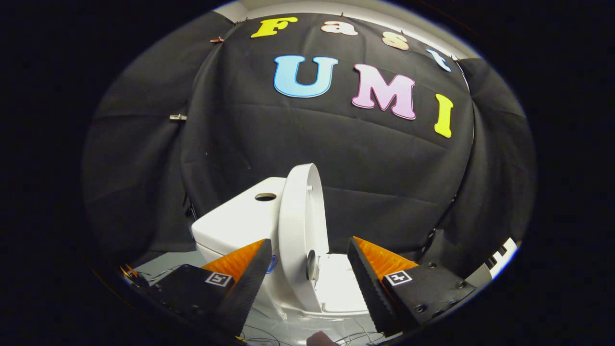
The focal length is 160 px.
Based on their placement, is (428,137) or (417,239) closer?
(428,137)

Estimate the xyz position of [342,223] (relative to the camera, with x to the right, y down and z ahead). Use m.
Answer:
(0.180, 0.328, 0.864)

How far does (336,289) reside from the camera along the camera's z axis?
0.385 meters

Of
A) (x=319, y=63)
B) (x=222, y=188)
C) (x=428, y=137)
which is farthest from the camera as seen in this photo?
(x=222, y=188)

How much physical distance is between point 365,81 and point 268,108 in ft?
1.742

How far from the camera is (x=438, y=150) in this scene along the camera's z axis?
693mm

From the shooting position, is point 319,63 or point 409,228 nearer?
point 319,63

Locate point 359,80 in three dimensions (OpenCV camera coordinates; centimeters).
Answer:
(24.3, -55.6, 62.3)

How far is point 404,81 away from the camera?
0.591 meters

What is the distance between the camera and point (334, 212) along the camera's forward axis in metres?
0.844

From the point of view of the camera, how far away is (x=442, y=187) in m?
0.761

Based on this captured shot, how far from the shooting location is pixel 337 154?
74.9 centimetres

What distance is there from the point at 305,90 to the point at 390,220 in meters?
0.981

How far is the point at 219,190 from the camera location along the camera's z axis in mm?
846

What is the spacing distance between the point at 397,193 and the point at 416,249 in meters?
0.735

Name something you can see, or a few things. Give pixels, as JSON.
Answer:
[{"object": "pale grey floor", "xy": [163, 266]}, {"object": "white ceramic cistern", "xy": [240, 221]}, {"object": "white toilet seat", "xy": [338, 283]}]

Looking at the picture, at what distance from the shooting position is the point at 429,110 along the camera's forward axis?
2.053 feet

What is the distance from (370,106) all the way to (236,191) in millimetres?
917
